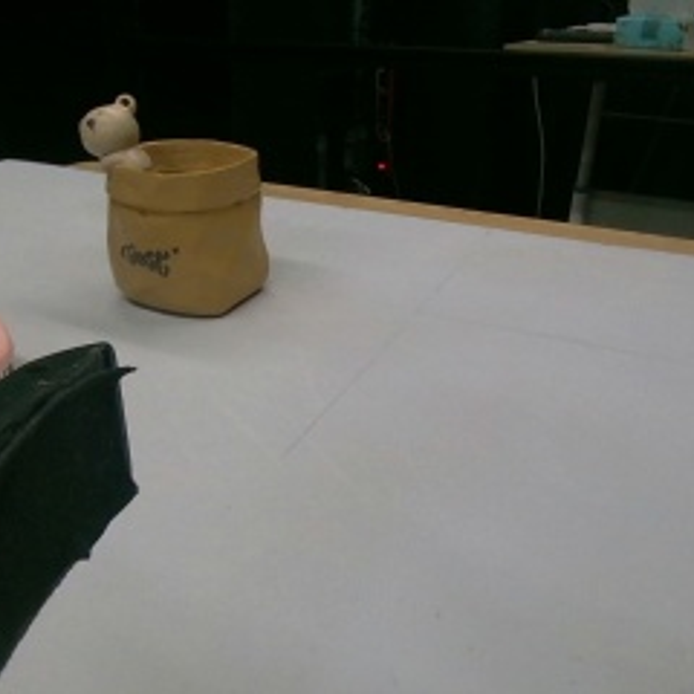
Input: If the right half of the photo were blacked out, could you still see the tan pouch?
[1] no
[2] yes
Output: [2]
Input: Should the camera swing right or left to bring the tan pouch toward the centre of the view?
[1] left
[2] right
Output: [1]
